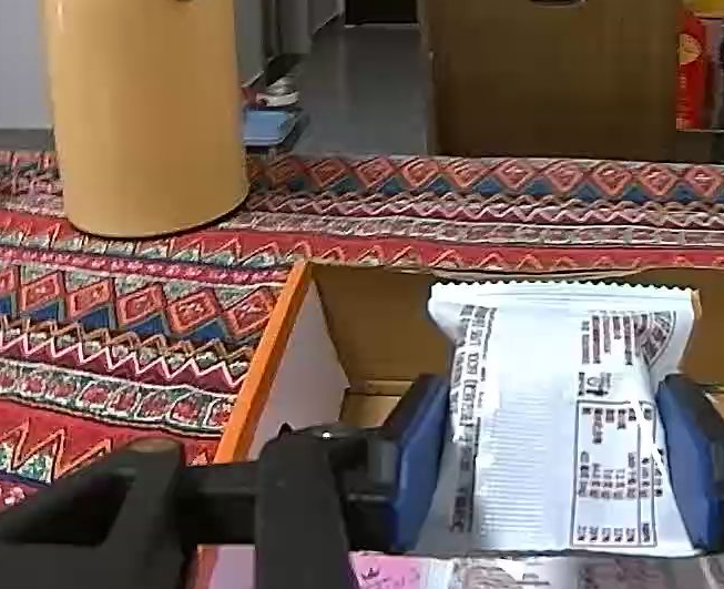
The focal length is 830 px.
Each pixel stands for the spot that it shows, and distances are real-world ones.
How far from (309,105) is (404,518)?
3298 mm

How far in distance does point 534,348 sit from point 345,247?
380 mm

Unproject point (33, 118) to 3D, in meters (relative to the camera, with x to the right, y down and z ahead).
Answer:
(-1.256, -0.608, 2.899)

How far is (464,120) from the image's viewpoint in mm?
1121

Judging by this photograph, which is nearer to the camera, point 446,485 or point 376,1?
point 446,485

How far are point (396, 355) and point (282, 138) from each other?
2.469 metres

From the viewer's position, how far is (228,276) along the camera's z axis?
50.0 centimetres

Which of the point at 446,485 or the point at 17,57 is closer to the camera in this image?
the point at 446,485

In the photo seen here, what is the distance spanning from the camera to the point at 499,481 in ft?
0.443

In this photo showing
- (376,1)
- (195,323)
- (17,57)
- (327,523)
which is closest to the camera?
(327,523)

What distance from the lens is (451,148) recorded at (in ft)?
3.713

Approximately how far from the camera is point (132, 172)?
1.747 ft

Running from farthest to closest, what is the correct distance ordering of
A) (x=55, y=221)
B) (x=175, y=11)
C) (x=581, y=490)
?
(x=55, y=221) > (x=175, y=11) > (x=581, y=490)

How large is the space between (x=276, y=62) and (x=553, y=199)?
10.974 ft

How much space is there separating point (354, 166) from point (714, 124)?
147.6 centimetres

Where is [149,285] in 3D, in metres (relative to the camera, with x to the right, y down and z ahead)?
(-0.130, -0.003, 0.492)

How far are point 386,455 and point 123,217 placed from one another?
47.1 cm

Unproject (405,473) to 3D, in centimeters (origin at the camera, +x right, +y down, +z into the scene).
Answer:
(0.5, 2.4, 11.0)

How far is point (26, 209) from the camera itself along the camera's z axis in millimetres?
606

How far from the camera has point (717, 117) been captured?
1.818m

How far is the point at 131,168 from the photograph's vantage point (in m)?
0.532

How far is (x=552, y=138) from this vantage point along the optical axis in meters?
1.138

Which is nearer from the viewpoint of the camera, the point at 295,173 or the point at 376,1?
the point at 295,173
